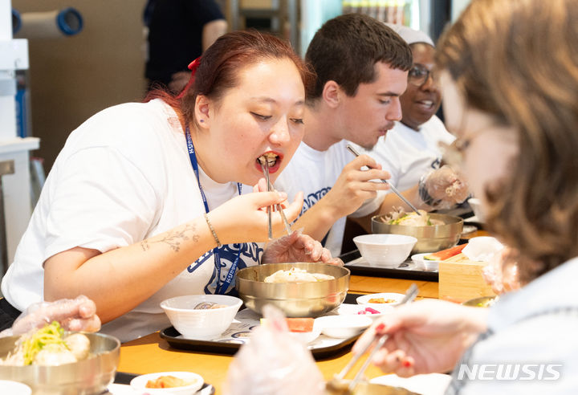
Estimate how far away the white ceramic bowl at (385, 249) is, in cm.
248.9
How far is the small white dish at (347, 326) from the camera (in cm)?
206.3
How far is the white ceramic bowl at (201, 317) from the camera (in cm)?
204.5
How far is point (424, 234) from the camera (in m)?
2.593
